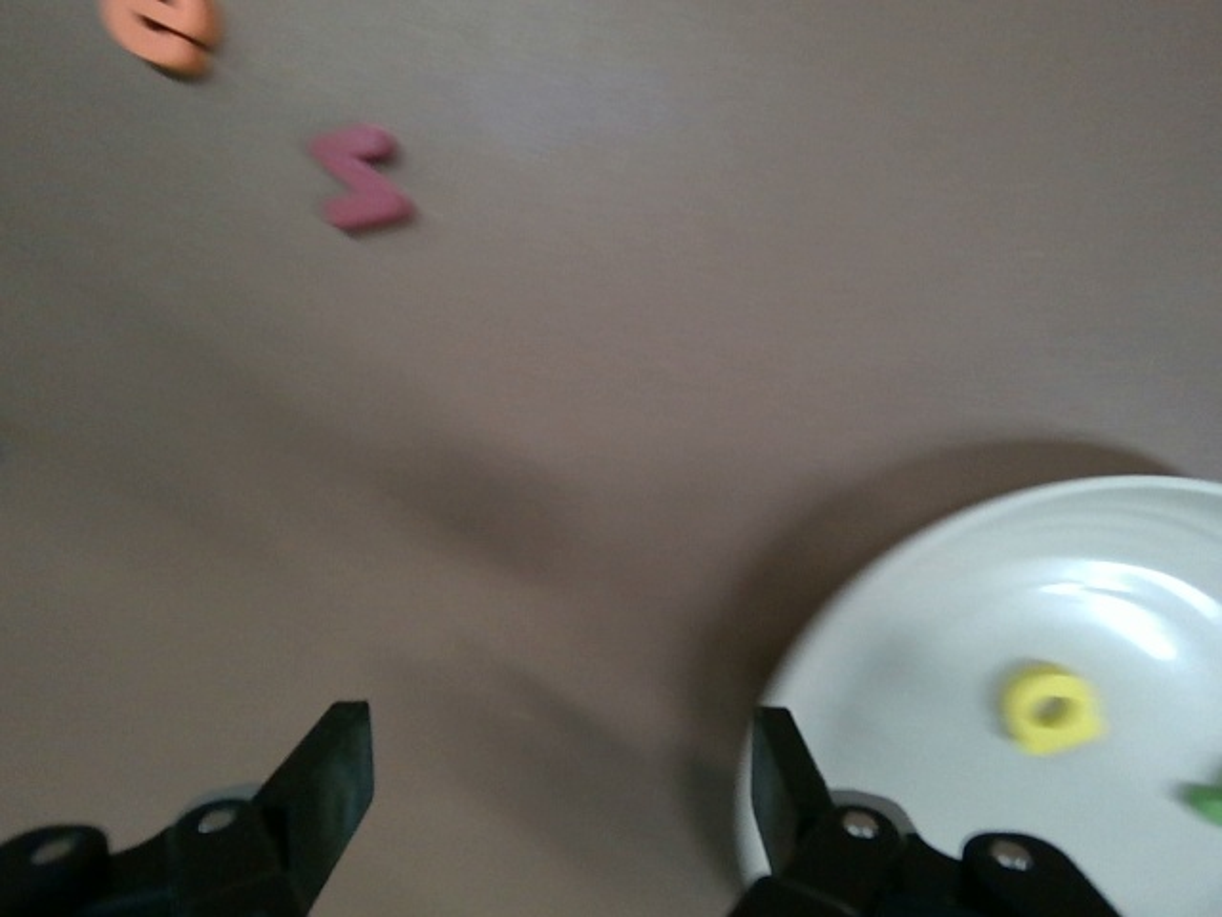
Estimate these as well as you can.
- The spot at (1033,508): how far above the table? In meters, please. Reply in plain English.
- Its height is 0.021m.
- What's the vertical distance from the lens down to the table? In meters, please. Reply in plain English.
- It's 0.217m up.
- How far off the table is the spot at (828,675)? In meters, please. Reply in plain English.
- It's 0.016m up.
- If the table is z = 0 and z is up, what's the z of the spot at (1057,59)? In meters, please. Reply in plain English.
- Its height is 0.000m.
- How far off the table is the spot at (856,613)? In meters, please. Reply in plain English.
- It's 0.021m up.
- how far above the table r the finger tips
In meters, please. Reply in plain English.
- The drop is 0.069m.
